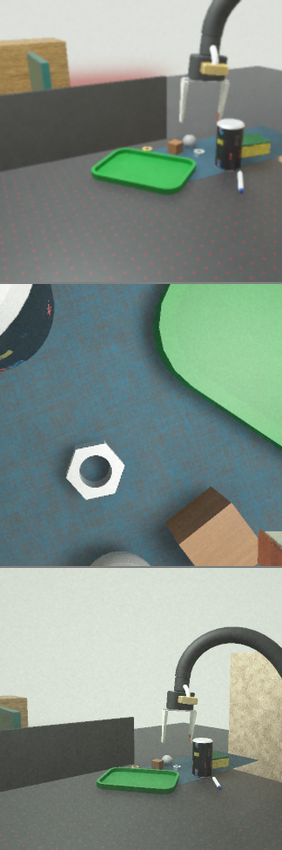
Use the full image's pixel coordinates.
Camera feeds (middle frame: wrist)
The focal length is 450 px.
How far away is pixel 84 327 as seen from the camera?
231 mm

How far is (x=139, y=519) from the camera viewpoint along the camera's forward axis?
0.247 metres

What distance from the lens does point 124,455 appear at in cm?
24.2

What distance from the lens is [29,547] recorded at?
9.43 inches

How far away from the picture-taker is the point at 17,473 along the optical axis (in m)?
0.234

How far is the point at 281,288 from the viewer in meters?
0.242

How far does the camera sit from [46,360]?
0.755ft

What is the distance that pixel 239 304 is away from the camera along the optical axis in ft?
0.786

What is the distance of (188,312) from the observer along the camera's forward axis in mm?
236
